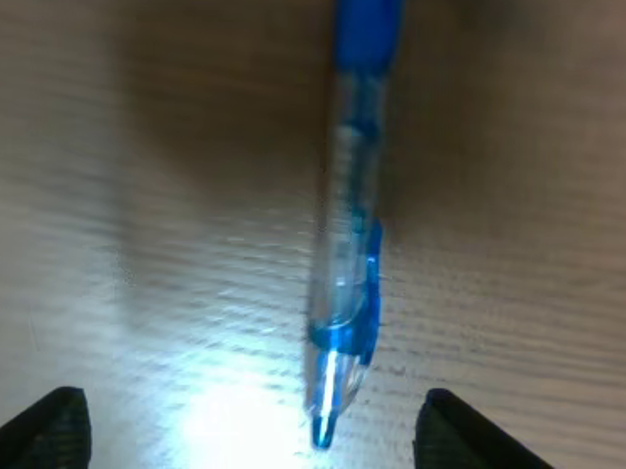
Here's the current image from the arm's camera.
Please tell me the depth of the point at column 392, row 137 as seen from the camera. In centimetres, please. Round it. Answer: 12 cm.
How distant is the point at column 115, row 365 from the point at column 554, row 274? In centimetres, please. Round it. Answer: 11 cm.
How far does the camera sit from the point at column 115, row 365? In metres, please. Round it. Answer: 0.13 m.
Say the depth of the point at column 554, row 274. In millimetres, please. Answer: 136 mm.
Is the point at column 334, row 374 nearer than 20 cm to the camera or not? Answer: Yes.
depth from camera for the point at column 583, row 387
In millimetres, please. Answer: 145 mm.
